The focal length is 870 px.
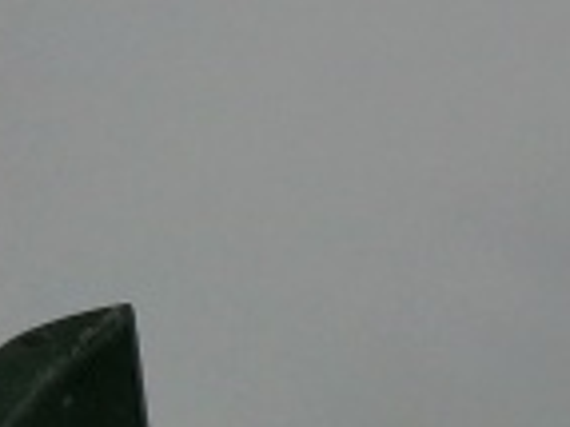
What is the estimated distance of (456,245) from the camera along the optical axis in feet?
0.746

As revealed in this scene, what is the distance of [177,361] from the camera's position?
8.58 inches

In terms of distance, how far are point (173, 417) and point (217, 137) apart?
0.101 metres

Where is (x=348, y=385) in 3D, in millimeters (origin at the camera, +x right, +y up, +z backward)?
(15, -40, -202)

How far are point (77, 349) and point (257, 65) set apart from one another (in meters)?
0.226

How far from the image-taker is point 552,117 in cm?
25.7

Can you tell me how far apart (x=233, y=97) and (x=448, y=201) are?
0.087 meters

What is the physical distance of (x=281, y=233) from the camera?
243 millimetres

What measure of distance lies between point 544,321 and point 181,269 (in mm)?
97

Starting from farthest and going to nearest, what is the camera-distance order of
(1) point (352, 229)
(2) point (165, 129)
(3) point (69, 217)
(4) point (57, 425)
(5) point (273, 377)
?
1. (2) point (165, 129)
2. (3) point (69, 217)
3. (1) point (352, 229)
4. (5) point (273, 377)
5. (4) point (57, 425)

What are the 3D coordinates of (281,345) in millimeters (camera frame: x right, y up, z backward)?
(0, -32, -215)

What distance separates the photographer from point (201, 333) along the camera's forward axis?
22.3cm

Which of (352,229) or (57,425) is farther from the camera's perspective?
(352,229)

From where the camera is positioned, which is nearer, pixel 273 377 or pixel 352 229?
pixel 273 377

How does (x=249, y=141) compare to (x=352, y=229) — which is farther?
(x=249, y=141)

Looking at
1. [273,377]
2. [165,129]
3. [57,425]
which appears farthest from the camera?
[165,129]

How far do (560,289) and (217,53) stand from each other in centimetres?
15.5

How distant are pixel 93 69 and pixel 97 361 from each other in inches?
9.54

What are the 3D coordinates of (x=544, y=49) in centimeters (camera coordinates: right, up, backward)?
(8.6, 5.5, -28.2)

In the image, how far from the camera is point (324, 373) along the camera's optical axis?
206mm

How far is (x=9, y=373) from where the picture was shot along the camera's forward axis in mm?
83

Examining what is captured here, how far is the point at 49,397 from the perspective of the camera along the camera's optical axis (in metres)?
0.080

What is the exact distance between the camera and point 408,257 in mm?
227
